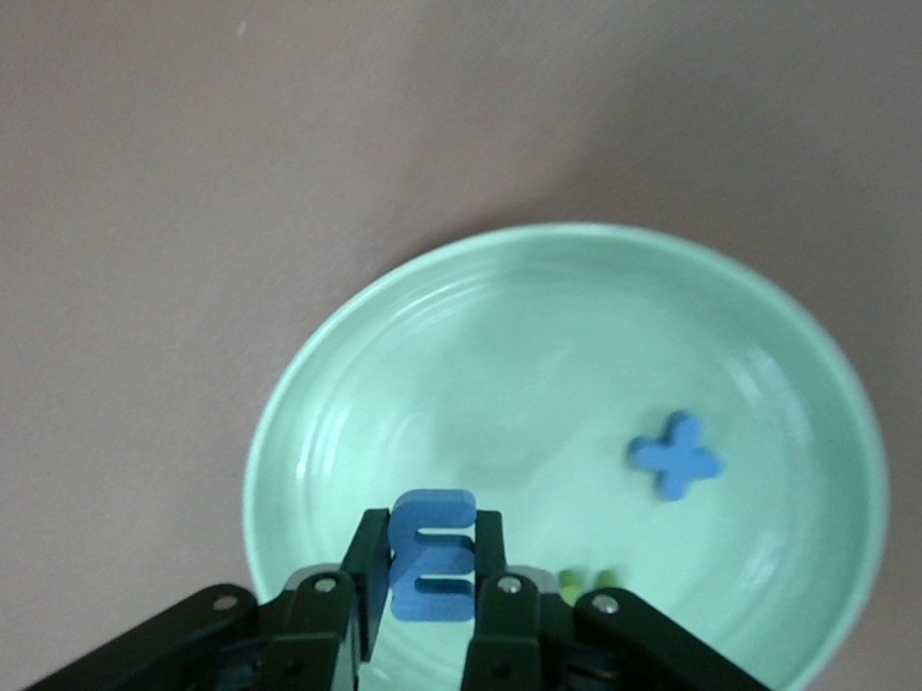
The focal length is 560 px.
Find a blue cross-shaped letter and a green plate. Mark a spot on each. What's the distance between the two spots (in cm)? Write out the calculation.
Blue cross-shaped letter: pixel (673, 457), depth ~ 18.3 cm
Green plate: pixel (497, 370), depth ~ 18.6 cm
Difference in the image plane ~ 6.4 cm
Depth difference = 18.6 - 18.3 = 0.3 cm
Total distance = sqrt(difference in the image plane**2 + depth difference**2) = sqrt(6.4**2 + 0.3**2) = 6.4 cm
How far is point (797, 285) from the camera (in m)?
0.179
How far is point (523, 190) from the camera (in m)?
0.175
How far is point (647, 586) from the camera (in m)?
0.205
